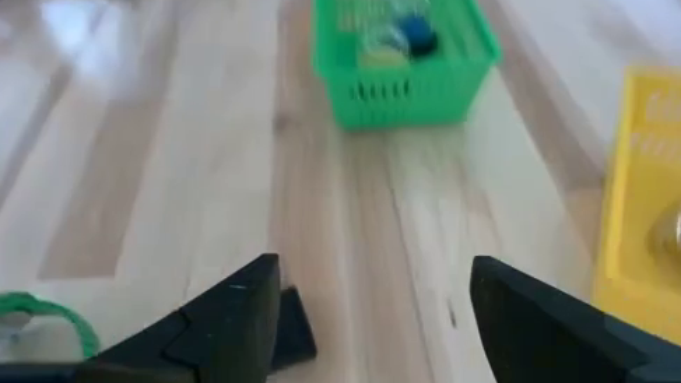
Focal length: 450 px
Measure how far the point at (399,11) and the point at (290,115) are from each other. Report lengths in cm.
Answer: ~12.7 cm
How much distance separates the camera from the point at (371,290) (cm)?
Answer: ~23.8 cm
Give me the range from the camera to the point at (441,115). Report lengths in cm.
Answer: ~30.9 cm
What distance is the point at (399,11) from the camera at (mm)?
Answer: ~367 mm
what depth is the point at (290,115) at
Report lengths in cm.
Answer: ~33.4 cm
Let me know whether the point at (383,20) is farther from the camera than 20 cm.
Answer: Yes
